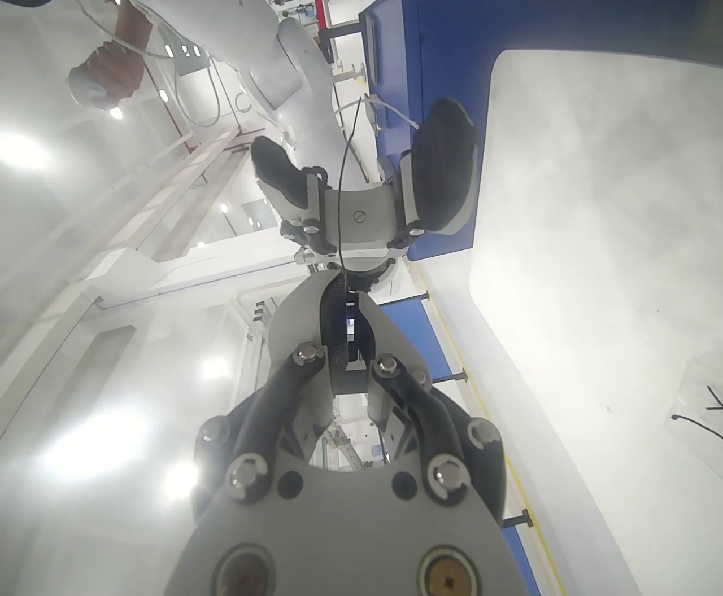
What depth would a depth sensor at the camera report for the surface at (387, 42)? Answer in metres.
0.611 m
how far between the surface at (506, 62) and the surface at (387, 42)
Answer in metres.
0.327 m
Estimate how far from the lens the surface at (240, 313) is. Answer in metres.
5.462 m
I need to know which of the surface at (506, 62) and the surface at (636, 215) is farther from the camera.
the surface at (506, 62)
Is the surface at (566, 267) at less than 0.3 m from the camera? True or false?
false
